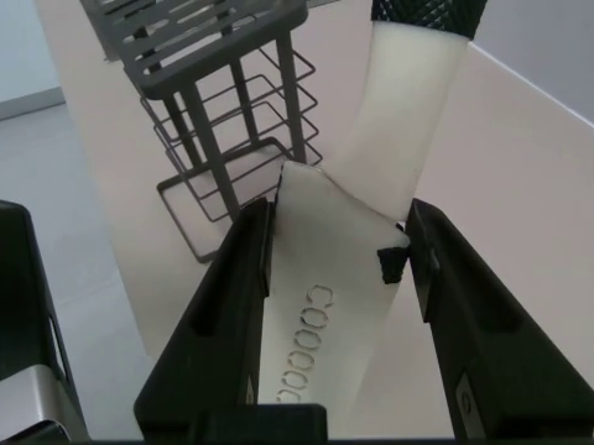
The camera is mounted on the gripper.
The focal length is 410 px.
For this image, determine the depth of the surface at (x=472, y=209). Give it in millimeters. approx. 364 mm
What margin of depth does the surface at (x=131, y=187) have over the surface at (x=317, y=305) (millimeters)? approx. 313 mm
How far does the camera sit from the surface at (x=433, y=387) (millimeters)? approx. 290 mm
